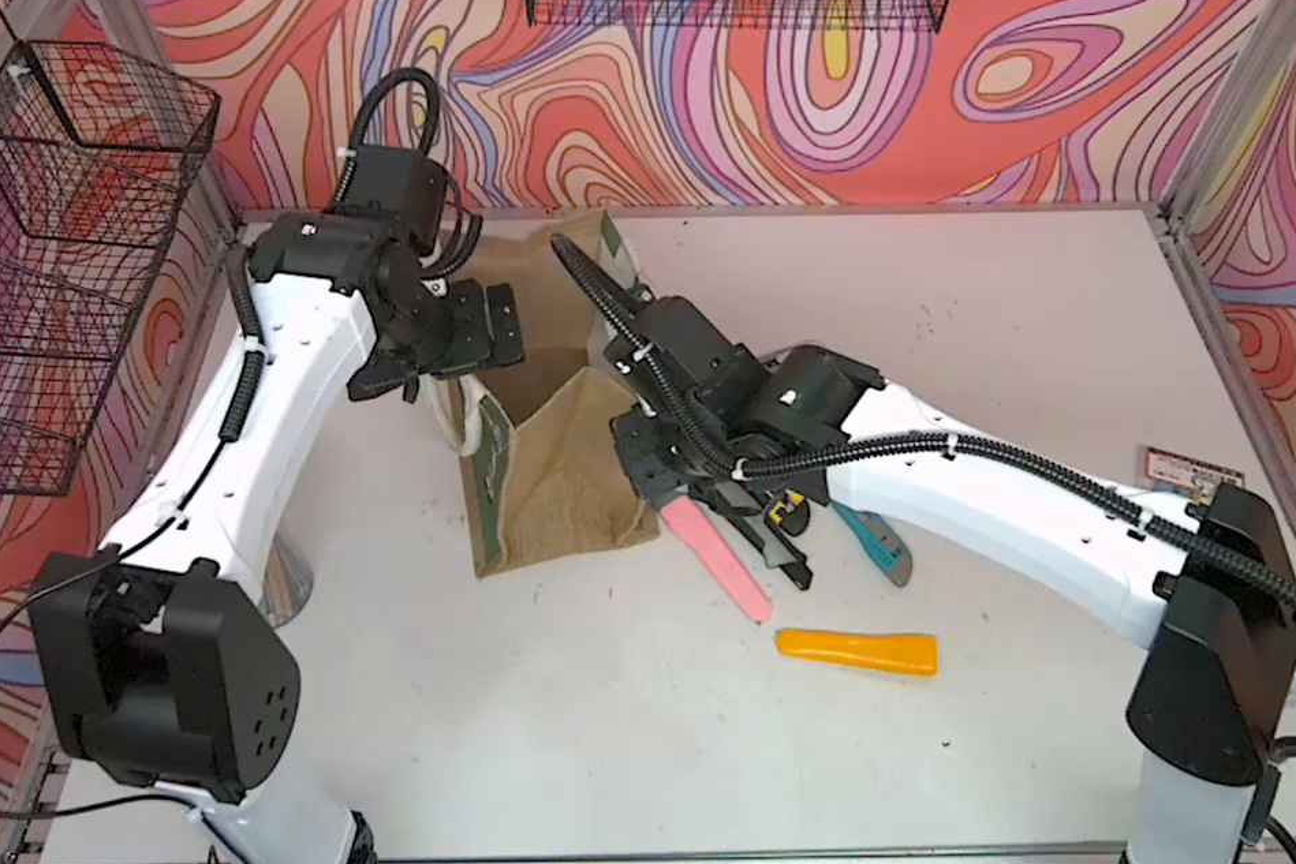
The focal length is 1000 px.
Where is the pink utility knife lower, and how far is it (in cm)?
(691, 522), 95.9 cm
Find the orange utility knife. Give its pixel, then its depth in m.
(874, 653), 0.874 m
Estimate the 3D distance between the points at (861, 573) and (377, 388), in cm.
47.9
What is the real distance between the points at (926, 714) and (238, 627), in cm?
62.6
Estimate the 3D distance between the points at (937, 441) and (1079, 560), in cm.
8.7
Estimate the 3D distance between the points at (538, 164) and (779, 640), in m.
0.625
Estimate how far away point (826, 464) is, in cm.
54.6
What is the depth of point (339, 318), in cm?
54.6
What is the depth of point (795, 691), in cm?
87.1
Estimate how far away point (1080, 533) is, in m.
0.490
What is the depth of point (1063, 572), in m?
0.500
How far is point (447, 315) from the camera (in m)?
0.729
